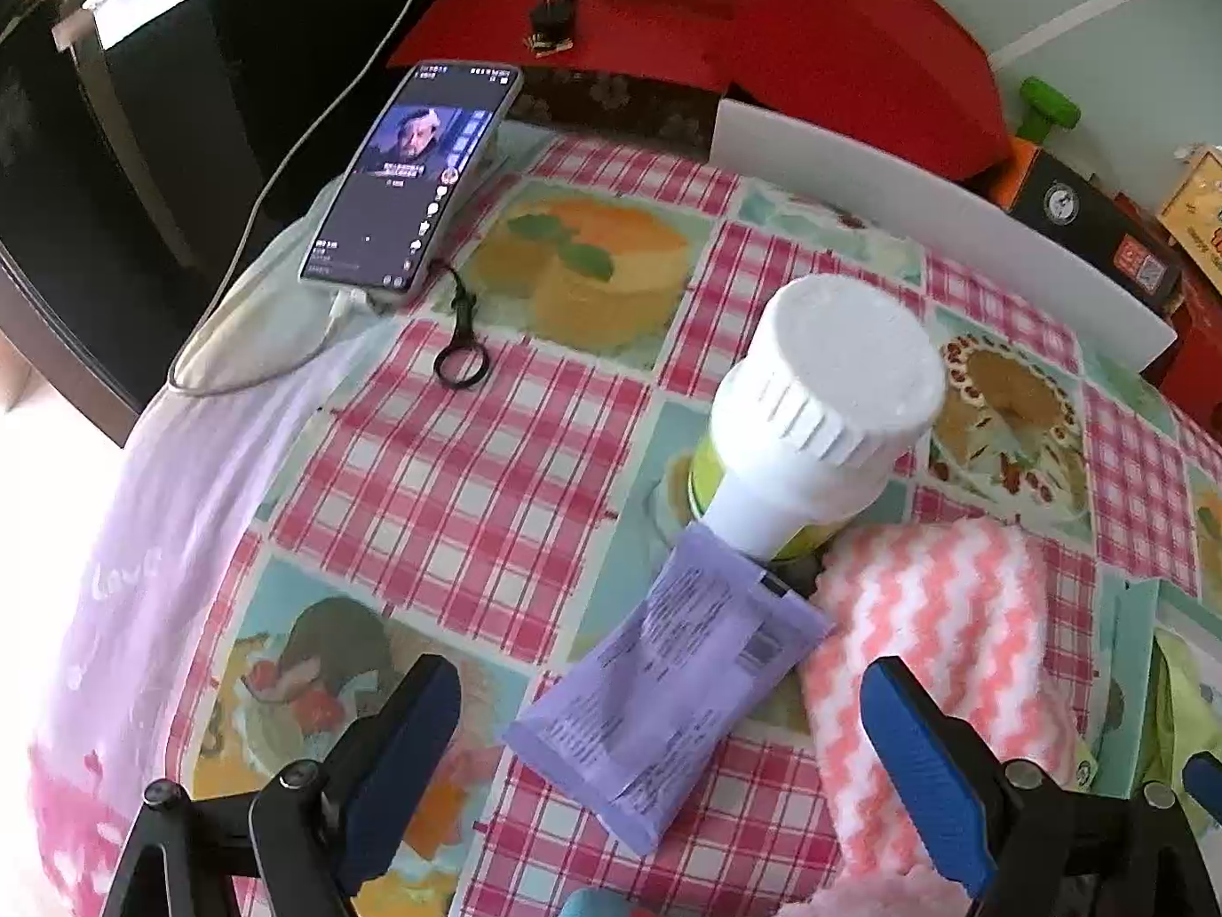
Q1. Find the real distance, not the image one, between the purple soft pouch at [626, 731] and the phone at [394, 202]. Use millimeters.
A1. Approx. 268 mm

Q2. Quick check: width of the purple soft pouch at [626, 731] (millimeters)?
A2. Approx. 50 mm

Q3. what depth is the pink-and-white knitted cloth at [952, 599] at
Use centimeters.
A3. Approx. 15.9 cm

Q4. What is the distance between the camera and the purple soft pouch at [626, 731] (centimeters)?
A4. Approx. 16.1 cm

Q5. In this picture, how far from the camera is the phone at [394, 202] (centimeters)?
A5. Approx. 22.4 cm

